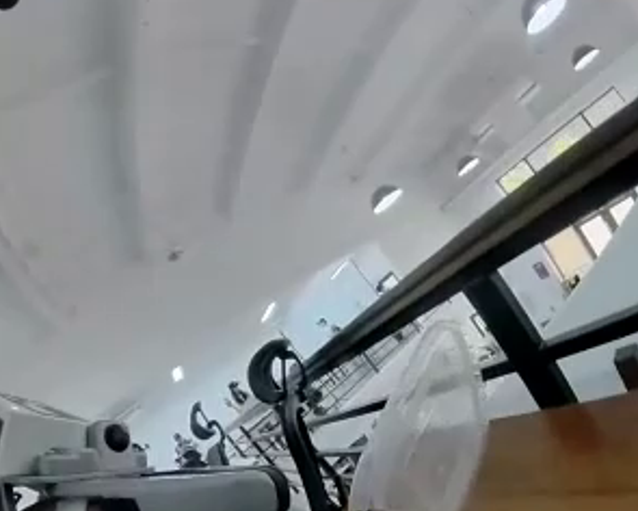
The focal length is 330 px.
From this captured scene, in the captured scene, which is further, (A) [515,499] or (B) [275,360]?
(B) [275,360]

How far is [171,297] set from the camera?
5193mm

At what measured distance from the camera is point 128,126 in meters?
3.438

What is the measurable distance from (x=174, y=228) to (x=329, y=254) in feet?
8.640

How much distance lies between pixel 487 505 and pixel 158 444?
18.836 ft

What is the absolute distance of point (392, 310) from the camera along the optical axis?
2.551 feet

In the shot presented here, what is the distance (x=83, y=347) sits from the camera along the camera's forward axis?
461.2 centimetres

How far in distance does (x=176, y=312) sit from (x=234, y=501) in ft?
18.320

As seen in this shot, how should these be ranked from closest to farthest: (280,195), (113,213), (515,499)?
1. (515,499)
2. (113,213)
3. (280,195)

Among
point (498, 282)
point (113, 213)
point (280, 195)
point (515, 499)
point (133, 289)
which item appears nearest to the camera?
point (515, 499)

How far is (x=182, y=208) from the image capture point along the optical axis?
4999 millimetres

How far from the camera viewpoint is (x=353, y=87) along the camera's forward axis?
4.981m

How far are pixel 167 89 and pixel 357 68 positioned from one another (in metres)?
2.570

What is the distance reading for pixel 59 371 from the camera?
14.483 feet

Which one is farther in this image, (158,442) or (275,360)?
(158,442)

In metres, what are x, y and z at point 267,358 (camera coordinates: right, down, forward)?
(-0.181, 0.336, 1.072)

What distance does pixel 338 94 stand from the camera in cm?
496.4

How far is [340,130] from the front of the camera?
560.5cm

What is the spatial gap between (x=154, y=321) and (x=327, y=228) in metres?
3.334

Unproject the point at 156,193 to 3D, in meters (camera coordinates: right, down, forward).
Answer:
(-2.151, -0.894, 4.451)

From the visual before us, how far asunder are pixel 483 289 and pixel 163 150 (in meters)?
4.314

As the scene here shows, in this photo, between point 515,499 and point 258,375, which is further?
point 258,375

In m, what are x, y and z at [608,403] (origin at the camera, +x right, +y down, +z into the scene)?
(0.422, 0.187, 0.335)
